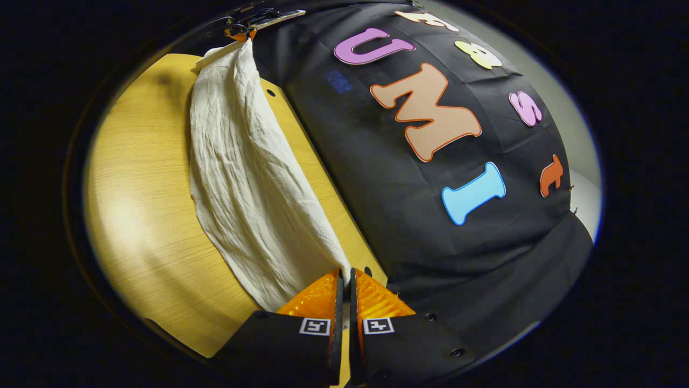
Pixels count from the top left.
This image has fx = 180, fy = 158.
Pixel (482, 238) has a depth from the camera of 0.52 m.
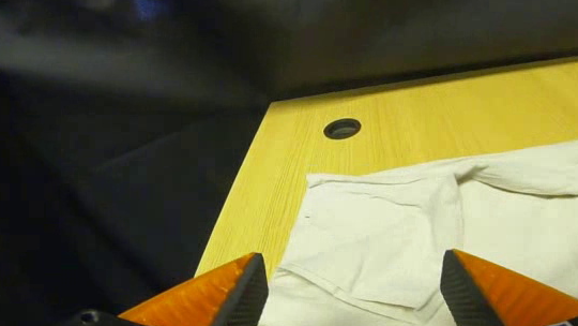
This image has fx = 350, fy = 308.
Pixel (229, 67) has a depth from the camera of 0.51 m.
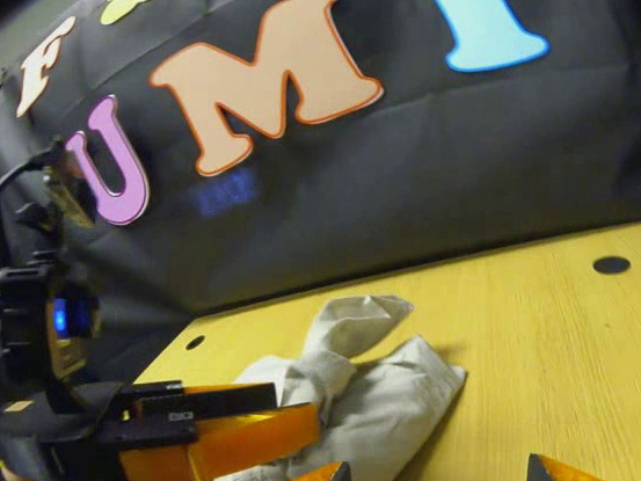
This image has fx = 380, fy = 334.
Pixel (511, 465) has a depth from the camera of 0.21 m.
